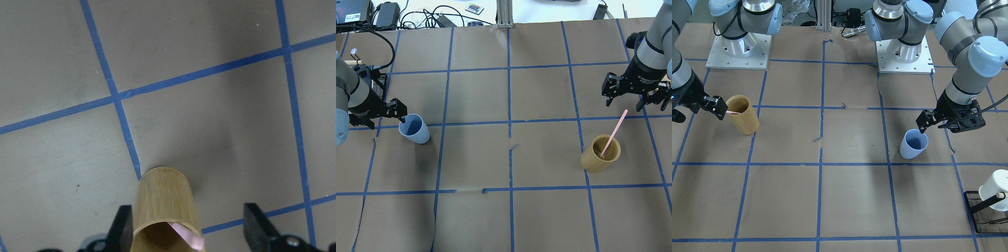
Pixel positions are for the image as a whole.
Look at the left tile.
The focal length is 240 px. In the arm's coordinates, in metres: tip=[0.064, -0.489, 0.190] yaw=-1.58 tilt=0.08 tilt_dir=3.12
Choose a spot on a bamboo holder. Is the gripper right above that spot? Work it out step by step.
Bamboo holder: at (165, 202)
Where the gripper would land: (178, 143)
Offset right in the image ≈ -0.018 m
Offset up in the image ≈ -0.042 m
Image right, in the arm's axes = (cos(yaw), sin(yaw)) = (cos(-1.58), sin(-1.58)) = (-0.009, -1.000)
Image up, in the arm's axes = (-sin(yaw), cos(yaw)) = (1.000, -0.009)
Move = offset right * image right + offset up * image up = -0.018 * (-0.009, -1.000) + (-0.042) * (1.000, -0.009) = (-0.042, 0.018) m
Goal = tip + move = (0.064, -0.489) + (-0.042, 0.018) = (0.022, -0.471) m
Length of the move = sqrt((-0.042)^2 + 0.018^2) = 0.046 m
Lined up (within 0.02 m)? 0.046 >= 0.02, so no
